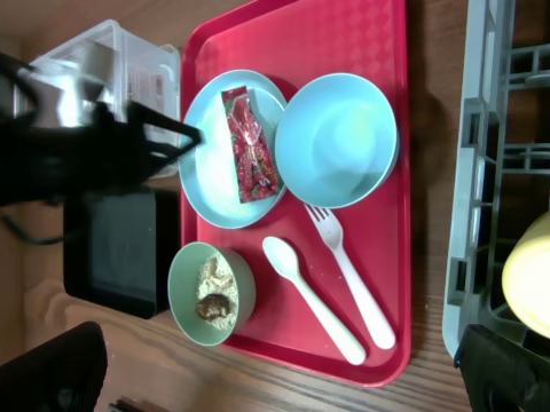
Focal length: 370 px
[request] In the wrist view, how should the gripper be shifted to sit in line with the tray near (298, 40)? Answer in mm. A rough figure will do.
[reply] Right 14 mm, up 67 mm.
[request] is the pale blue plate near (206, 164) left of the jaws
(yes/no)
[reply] Yes.
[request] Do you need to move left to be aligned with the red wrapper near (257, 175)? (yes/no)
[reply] Yes.
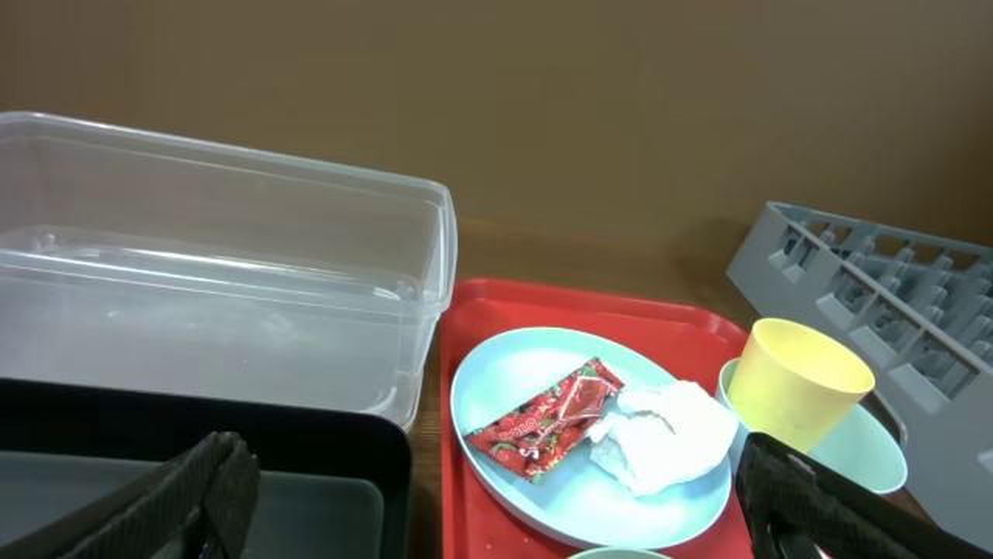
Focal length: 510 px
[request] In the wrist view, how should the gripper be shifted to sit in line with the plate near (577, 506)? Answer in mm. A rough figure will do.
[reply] Right 47 mm, down 172 mm.
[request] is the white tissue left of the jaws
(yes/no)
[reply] No.
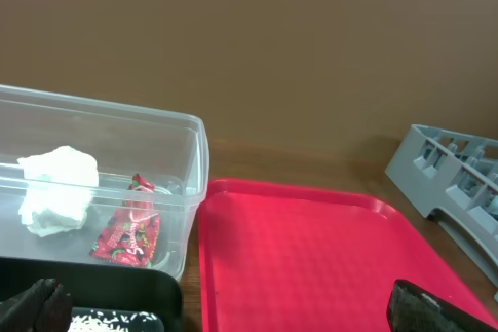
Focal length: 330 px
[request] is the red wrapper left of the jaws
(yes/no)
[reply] Yes.
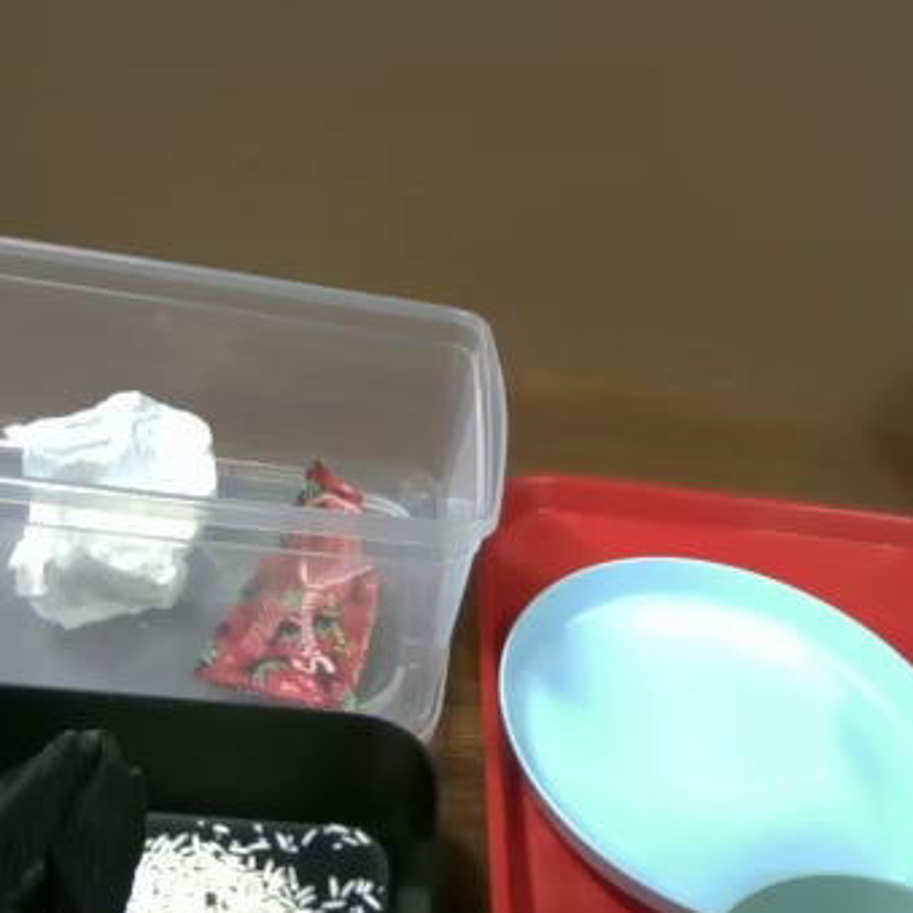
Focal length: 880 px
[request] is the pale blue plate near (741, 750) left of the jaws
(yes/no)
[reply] No.
